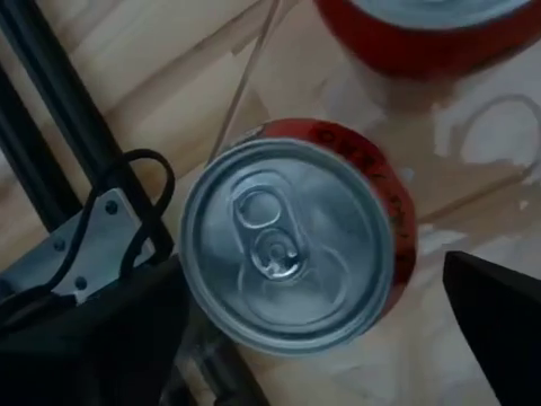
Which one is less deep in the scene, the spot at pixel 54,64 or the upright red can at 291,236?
The upright red can at 291,236 sits closer.

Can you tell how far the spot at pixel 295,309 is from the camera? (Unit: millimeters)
That's 90 mm.

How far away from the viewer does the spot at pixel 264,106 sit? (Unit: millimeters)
Estimated at 214 mm.

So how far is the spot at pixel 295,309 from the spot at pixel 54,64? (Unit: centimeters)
~23.8 cm

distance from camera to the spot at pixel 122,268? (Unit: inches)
About 9.2 in from the camera.

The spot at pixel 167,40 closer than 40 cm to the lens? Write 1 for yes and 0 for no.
1

